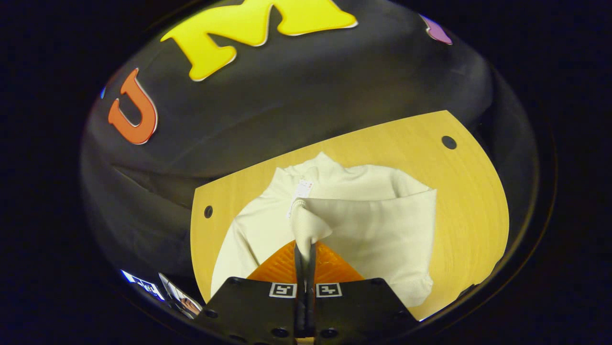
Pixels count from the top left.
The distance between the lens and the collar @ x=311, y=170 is 428 mm.
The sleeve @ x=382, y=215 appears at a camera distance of 273 mm.
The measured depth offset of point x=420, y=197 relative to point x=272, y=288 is 209 mm.
